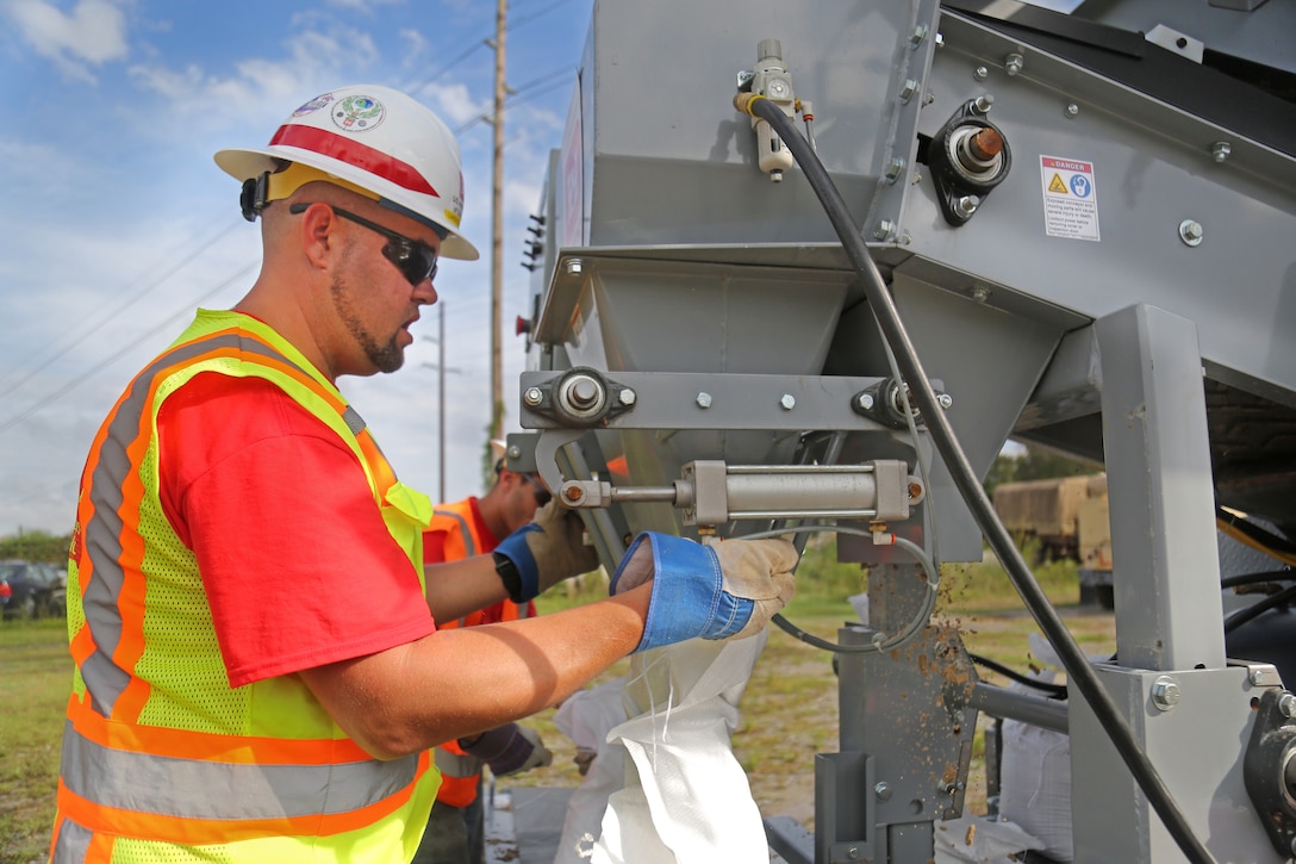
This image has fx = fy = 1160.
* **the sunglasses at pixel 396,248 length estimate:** 0.6 feet
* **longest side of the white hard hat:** 0.9 feet
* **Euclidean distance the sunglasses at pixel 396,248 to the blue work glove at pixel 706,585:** 1.7 feet
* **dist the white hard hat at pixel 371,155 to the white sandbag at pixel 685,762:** 2.5 feet
